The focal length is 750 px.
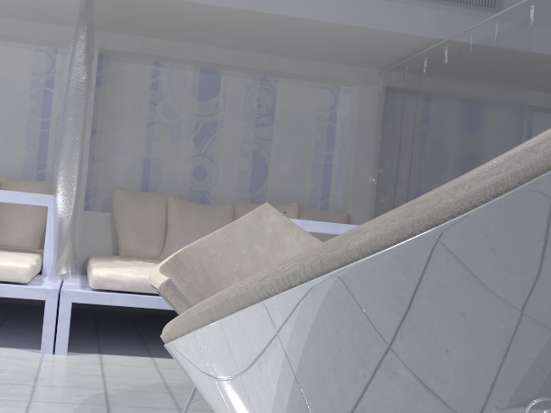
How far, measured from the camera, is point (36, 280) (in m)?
3.70

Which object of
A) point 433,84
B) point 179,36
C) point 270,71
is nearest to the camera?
point 433,84

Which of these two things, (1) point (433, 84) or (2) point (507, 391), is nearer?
(2) point (507, 391)

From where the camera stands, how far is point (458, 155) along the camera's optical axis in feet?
14.9

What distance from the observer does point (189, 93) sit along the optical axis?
5751 mm

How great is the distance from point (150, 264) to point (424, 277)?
3467mm

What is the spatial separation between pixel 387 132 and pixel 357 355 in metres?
4.95

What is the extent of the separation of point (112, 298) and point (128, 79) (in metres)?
2.66

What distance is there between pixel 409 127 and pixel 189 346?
4.50 m

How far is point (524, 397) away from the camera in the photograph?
2.46ft

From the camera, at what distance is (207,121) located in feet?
19.0

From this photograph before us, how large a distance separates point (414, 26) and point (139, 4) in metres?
1.75

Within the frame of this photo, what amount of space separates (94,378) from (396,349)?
2.36 meters

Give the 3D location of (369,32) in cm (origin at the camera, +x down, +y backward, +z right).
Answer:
(-111, -494, 60)

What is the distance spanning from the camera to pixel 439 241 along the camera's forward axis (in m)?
0.69

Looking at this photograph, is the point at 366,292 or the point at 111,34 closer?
the point at 366,292

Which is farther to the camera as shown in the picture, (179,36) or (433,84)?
(179,36)

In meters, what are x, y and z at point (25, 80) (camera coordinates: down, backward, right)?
(-0.93, -5.44, -1.84)

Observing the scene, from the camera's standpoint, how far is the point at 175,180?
571 centimetres

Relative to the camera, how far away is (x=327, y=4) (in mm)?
4777

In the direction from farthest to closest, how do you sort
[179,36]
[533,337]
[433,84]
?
[179,36], [433,84], [533,337]

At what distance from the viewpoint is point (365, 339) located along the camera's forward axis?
76 centimetres

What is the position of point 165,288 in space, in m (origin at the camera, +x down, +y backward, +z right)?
(0.25, -2.23, -0.33)
